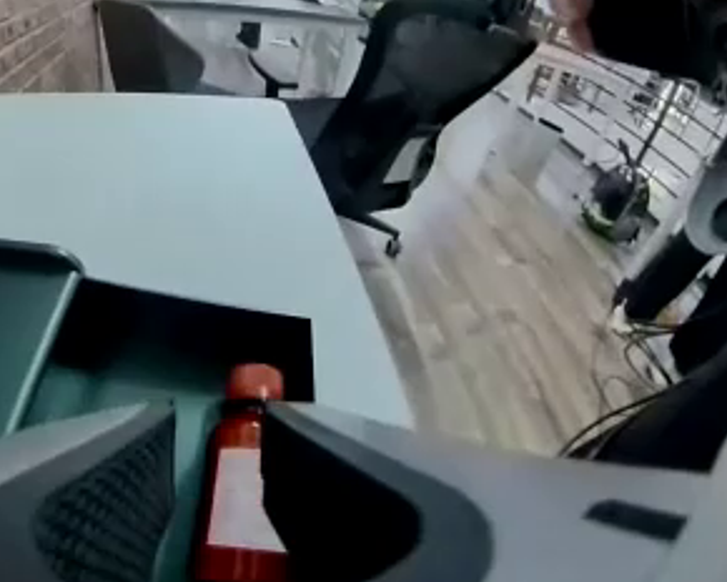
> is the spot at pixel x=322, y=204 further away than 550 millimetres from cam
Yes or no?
no
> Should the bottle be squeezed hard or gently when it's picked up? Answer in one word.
Gently
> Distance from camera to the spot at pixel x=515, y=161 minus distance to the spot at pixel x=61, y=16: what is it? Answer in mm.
2003 millimetres
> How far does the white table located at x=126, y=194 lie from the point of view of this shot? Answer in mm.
305 millimetres
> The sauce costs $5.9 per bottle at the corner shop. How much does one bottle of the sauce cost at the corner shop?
$5.9
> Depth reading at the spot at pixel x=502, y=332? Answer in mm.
1506 millimetres
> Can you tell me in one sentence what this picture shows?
A gripper reaches toward a red bottle with a white label in a green container by a pale table, with black office chairs and a wood-look floor beyond.
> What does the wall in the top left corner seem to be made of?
Brick
